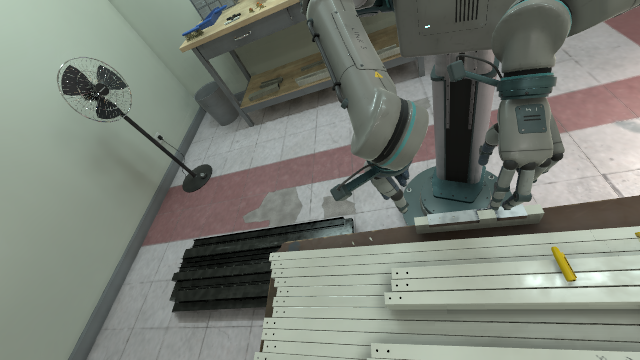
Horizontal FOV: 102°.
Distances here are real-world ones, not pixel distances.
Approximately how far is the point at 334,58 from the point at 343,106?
7.1 cm

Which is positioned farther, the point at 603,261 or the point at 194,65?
the point at 194,65

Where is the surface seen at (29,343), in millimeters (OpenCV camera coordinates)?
(-1659, 934, 1491)

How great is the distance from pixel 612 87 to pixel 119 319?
342.8cm

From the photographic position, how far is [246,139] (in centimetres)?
257.3

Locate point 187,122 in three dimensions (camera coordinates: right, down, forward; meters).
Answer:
(-1.504, -0.653, 2.963)

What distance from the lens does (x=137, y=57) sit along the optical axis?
251.4cm

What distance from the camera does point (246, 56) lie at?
2701 mm

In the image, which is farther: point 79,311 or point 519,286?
point 79,311

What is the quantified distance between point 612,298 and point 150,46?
11.416ft

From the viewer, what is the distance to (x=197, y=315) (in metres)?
1.600

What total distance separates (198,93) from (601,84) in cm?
322.3

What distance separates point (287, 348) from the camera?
0.488 m

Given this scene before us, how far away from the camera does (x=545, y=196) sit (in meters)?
1.289

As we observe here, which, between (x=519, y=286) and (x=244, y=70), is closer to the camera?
(x=519, y=286)

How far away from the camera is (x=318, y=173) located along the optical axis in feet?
6.376

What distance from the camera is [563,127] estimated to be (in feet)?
4.815

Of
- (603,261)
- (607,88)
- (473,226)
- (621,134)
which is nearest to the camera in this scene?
(603,261)

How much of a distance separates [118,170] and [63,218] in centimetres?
52.4

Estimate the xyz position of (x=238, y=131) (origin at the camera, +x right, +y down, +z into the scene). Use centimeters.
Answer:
(-84.9, -50.5, 271.9)

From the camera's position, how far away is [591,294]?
1.157 feet

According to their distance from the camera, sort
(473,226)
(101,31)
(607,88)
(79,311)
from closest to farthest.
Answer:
(473,226) → (607,88) → (79,311) → (101,31)

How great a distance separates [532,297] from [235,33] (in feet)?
7.321
